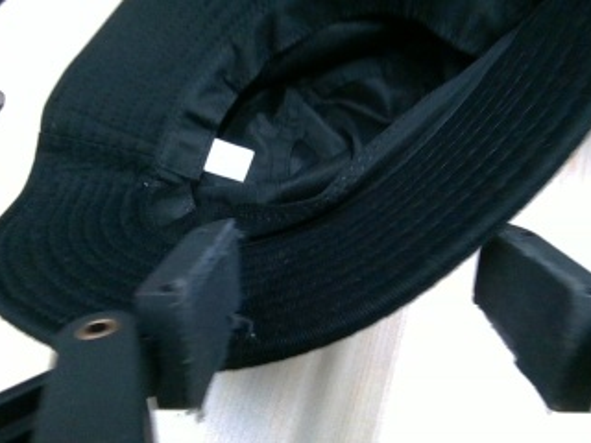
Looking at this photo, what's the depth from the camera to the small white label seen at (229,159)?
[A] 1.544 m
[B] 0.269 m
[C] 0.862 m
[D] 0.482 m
[B]
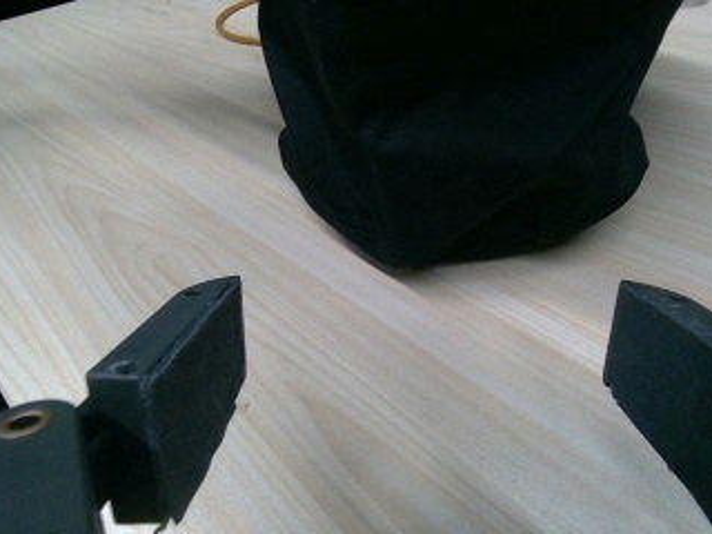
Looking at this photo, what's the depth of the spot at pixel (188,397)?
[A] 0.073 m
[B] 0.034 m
[A]
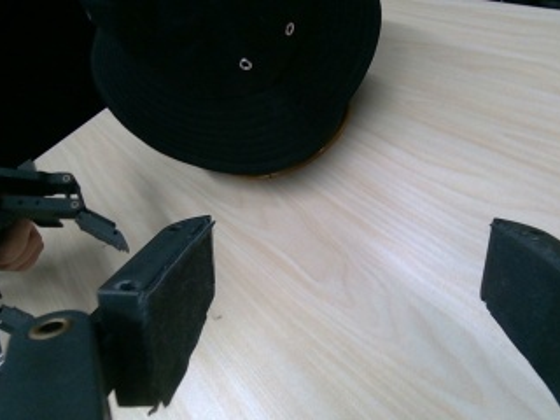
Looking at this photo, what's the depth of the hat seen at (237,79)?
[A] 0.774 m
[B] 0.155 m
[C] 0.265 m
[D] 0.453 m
[C]
